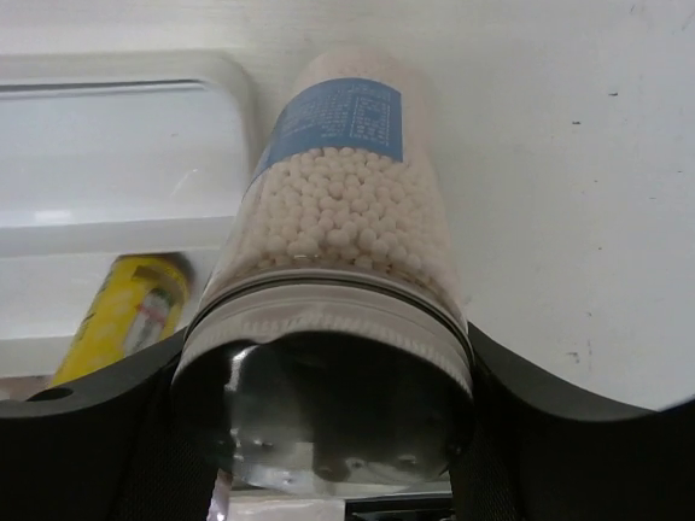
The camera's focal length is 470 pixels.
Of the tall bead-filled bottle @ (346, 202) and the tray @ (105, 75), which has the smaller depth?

the tall bead-filled bottle

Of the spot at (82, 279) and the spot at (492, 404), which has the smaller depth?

the spot at (492, 404)

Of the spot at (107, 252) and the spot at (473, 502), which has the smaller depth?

the spot at (473, 502)

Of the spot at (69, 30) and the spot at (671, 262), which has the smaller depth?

the spot at (69, 30)

